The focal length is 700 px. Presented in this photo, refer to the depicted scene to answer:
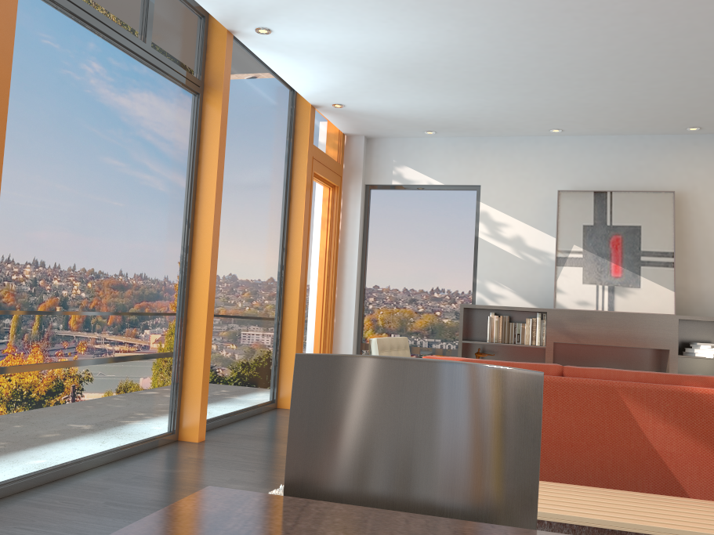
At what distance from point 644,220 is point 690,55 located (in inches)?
96.1

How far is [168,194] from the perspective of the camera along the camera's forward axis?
197 inches

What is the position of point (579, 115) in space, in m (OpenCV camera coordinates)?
(2.28, -1.56, 7.09)

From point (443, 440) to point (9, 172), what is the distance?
119 inches

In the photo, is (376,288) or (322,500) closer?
(322,500)

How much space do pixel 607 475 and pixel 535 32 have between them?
3309 mm

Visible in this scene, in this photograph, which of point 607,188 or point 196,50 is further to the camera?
point 607,188

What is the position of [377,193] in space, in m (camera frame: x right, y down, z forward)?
(0.25, -0.92, 8.54)

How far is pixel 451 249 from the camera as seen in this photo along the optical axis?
8.24 m

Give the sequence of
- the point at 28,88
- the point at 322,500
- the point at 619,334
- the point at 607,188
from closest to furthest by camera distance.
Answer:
1. the point at 322,500
2. the point at 28,88
3. the point at 619,334
4. the point at 607,188

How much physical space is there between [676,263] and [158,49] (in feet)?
18.8

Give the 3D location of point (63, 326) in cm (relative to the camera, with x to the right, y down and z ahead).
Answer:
(-168, 34, 398)

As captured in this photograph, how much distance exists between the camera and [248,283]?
20.9ft

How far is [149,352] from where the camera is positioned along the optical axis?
4.84 m

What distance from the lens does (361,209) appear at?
8423 millimetres

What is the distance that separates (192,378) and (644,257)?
4870 mm

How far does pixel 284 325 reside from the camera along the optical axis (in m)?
7.12

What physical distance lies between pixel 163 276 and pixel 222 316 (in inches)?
40.2

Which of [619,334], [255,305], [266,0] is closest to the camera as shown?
[266,0]

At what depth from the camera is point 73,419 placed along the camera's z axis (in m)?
4.09

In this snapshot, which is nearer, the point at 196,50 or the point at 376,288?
the point at 196,50

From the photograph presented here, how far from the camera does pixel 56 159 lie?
385 centimetres

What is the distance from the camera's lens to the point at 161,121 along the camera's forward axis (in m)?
4.87
